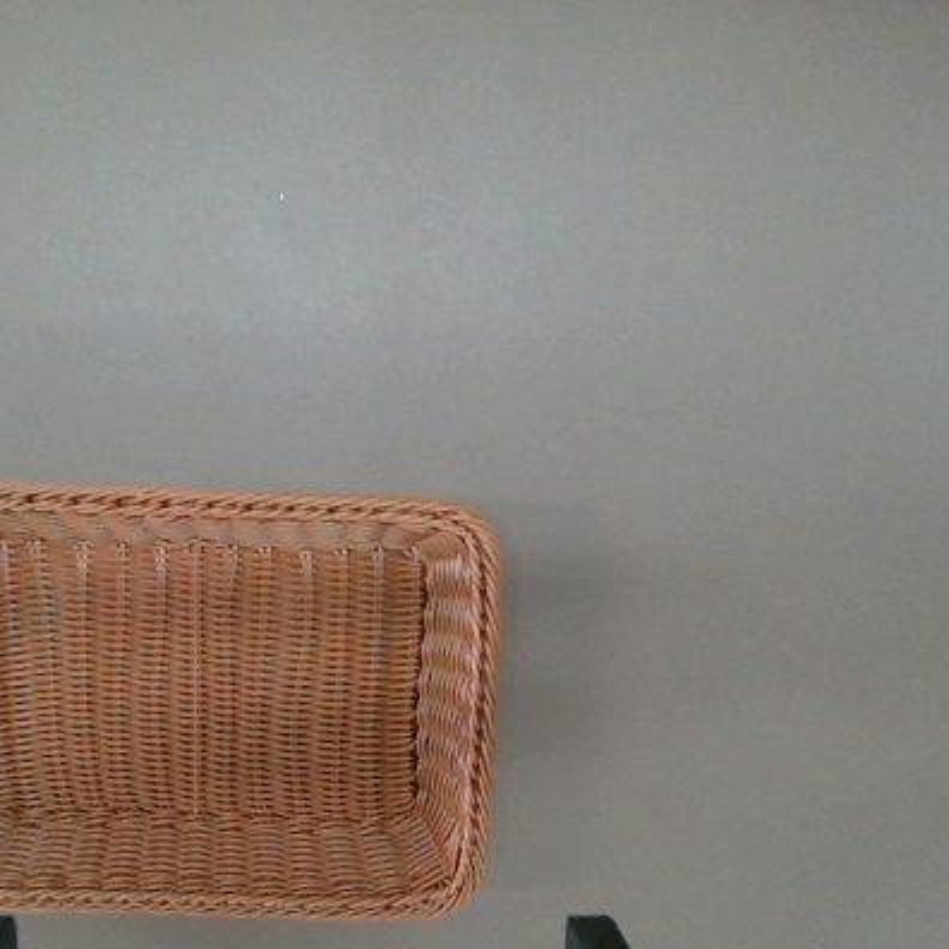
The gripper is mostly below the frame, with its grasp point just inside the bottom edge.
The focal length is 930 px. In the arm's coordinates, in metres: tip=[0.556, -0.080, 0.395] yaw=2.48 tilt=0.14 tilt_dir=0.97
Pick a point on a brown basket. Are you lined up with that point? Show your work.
Brown basket: pixel (149, 700)
Going straight down, the gripper lands at: (327, 543)
Gap right in the picture: about -0.112 m
Gap up in the picture: about -0.096 m
Picture right, in the arm's axes = (cos(yaw), sin(yaw)) = (cos(2.48), sin(2.48)) = (-0.789, 0.614)
Picture up, in the arm's axes = (-sin(yaw), cos(yaw)) = (-0.614, -0.789)
Move = gap right * picture right + gap up * picture up = -0.112 * (-0.789, 0.614) + (-0.096) * (-0.614, -0.789) = (0.147, 0.007) m
Target = tip + move = (0.556, -0.080) + (0.147, 0.007) = (0.703, -0.073) m
Distance to move = sqrt(0.147^2 + 0.007^2) = 0.147 m
Lined up (within 0.02 m)? 0.147 >= 0.02, so no
